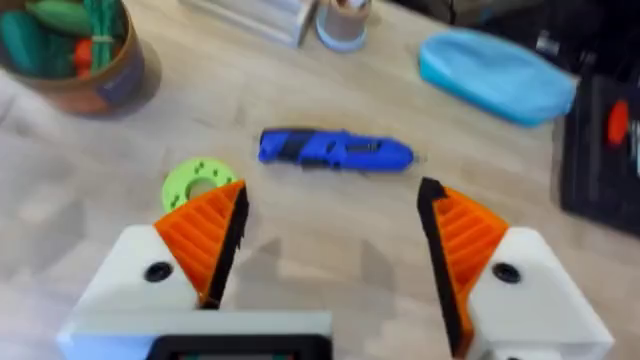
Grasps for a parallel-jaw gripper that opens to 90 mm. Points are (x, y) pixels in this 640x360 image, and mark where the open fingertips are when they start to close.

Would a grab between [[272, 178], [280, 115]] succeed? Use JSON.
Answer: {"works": false, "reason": "off_balance"}

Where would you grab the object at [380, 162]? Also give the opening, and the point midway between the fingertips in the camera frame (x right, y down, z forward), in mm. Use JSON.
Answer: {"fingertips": [[332, 179], [334, 129]], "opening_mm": 73, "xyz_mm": [12, -28, 489]}

